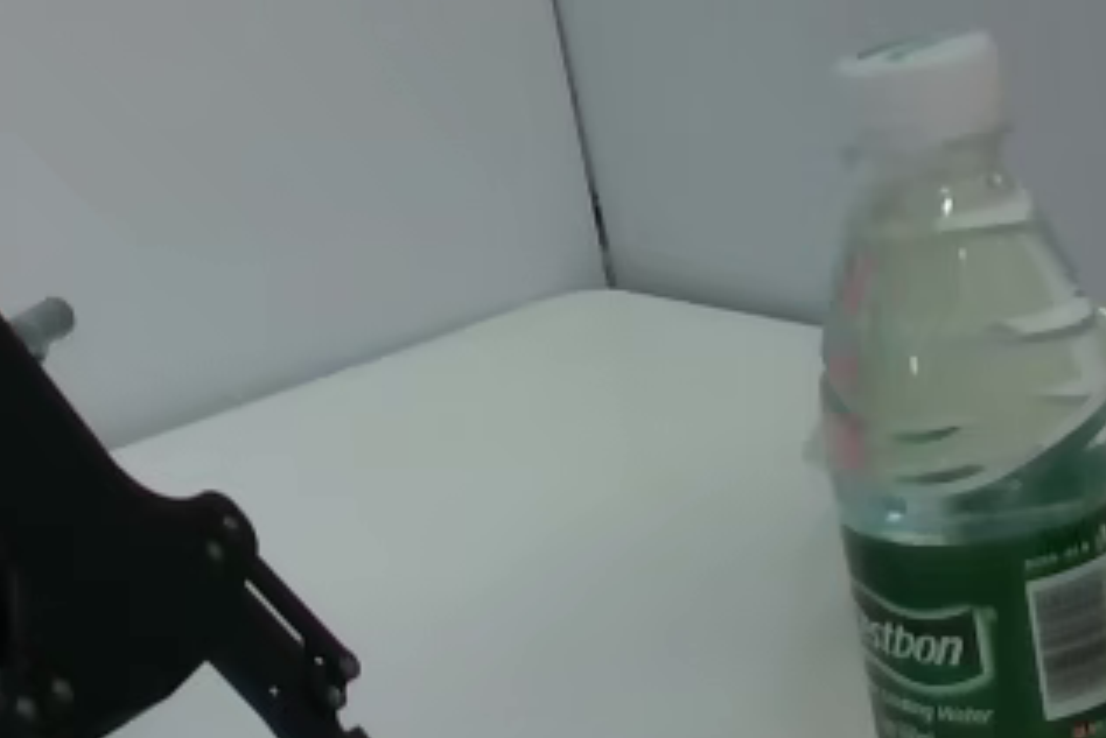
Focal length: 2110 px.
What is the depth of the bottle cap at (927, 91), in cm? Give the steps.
Real size ~ 2.9 cm
Endpoints: (851, 107), (999, 78)
Size in pixels = sqrt((999 - 851)**2 + (107 - 78)**2) = 151 px
Distance from the camera = focal length * real size / size in pixels = 2110 * 2.9 / 151 = 40.5 cm
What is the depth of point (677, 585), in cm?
66.7
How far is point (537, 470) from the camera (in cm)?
80.4
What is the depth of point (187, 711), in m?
0.650
